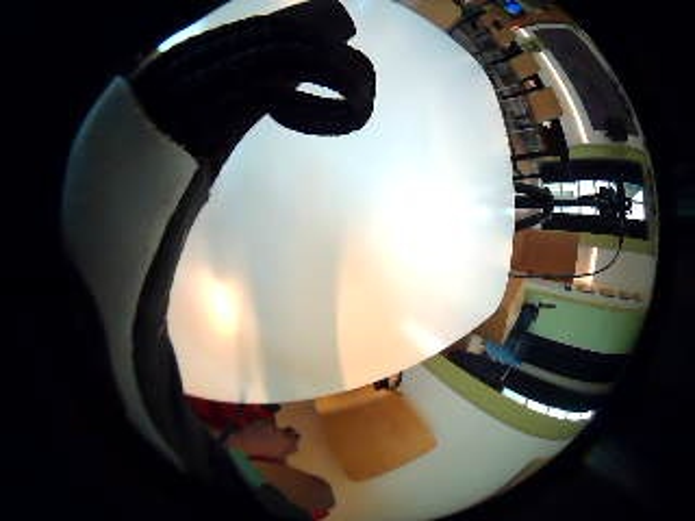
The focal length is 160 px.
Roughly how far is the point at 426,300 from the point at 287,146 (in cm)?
19.1

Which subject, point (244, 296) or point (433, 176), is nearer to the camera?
point (244, 296)

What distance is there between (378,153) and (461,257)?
155mm

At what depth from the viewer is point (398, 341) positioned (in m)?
0.164

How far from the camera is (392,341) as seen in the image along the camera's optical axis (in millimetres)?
160

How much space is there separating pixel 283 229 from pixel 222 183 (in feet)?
0.170

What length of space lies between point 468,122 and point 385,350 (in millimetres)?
320

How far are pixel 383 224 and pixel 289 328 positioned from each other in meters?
0.111

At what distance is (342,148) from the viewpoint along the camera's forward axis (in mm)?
109

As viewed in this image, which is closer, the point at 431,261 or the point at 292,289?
the point at 292,289

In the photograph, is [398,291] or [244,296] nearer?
[244,296]

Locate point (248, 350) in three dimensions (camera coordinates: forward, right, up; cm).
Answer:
(10.7, -8.6, -8.3)

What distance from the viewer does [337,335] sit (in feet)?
0.430

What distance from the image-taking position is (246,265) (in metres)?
0.097

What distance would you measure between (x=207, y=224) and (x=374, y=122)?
148 mm

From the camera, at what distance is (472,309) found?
0.724 feet

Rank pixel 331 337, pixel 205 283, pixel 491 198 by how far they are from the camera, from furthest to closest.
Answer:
pixel 491 198 > pixel 331 337 > pixel 205 283

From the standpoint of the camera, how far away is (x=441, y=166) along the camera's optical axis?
0.147 m

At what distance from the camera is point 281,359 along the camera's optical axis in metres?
0.118

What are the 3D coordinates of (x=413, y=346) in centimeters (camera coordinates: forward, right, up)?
(17.7, 7.5, -11.9)

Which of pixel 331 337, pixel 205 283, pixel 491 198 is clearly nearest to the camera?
pixel 205 283

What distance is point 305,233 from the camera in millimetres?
108

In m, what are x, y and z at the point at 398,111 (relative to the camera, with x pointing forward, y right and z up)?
(0.121, 0.043, 0.132)
